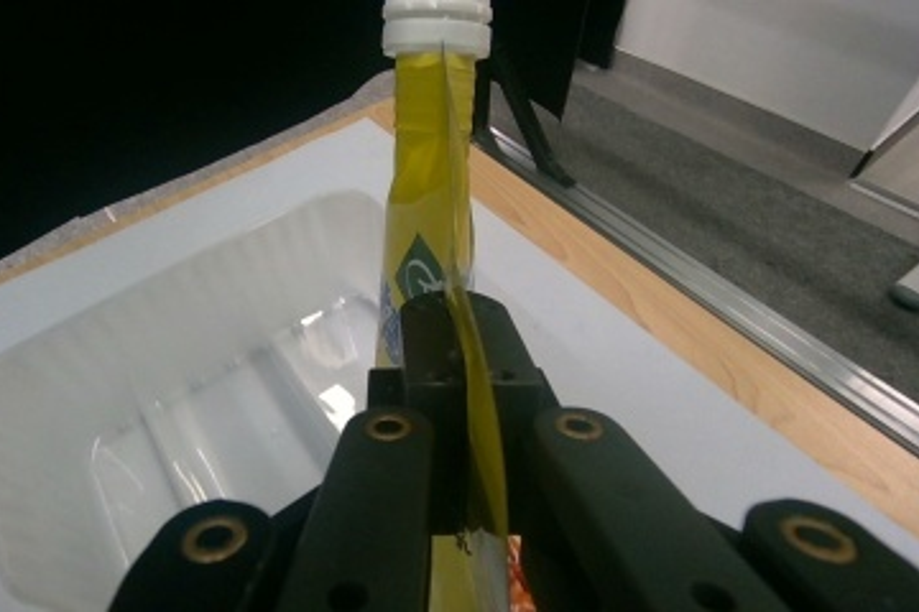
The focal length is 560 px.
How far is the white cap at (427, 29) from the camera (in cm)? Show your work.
Physical size: about 2.0 cm
Opposite edges: (384, 29), (488, 29)
Size in the image = 488 - 384 = 104 px
Depth = focal length * physical size / size in the image = 560 * 2.0 / 104 = 10.8 cm
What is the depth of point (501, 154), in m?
1.54
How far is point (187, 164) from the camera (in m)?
1.34
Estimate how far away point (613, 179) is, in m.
1.43
